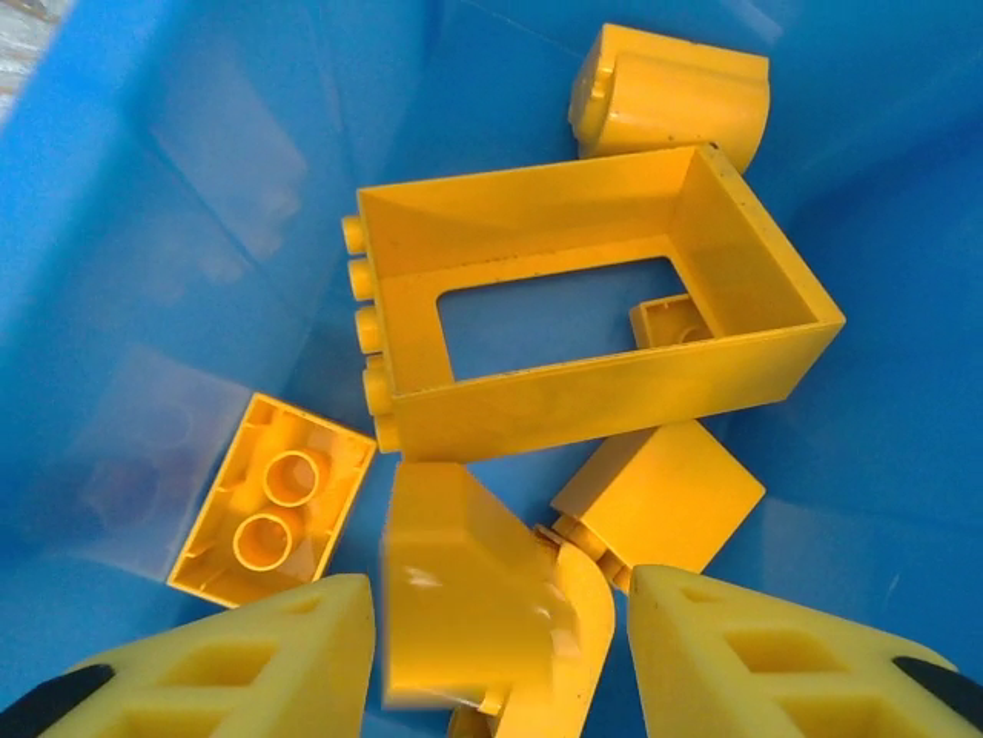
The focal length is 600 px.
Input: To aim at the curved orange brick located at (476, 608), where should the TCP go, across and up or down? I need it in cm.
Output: left: 0.4 centimetres / down: 0.1 centimetres
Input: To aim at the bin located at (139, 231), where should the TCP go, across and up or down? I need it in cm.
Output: left: 4.4 centimetres / up: 5.6 centimetres
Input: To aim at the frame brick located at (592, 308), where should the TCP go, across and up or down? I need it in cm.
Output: right: 2.9 centimetres / up: 1.1 centimetres
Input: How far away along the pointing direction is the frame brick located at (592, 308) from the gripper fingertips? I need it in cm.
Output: 10.2 centimetres
